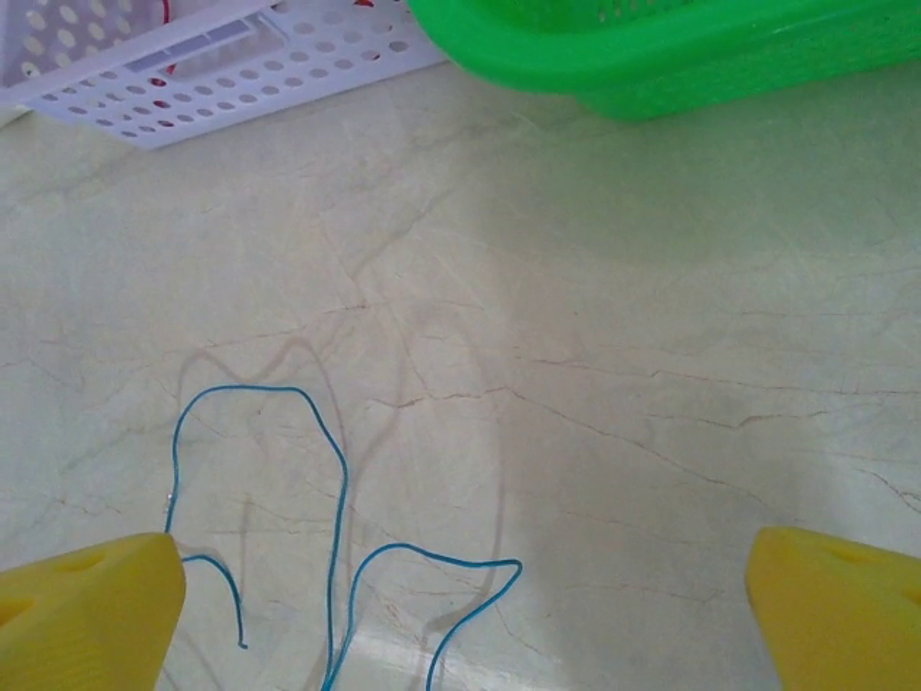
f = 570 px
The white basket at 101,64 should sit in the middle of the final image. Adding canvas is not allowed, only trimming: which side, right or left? Right
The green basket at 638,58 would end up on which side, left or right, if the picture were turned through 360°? Right
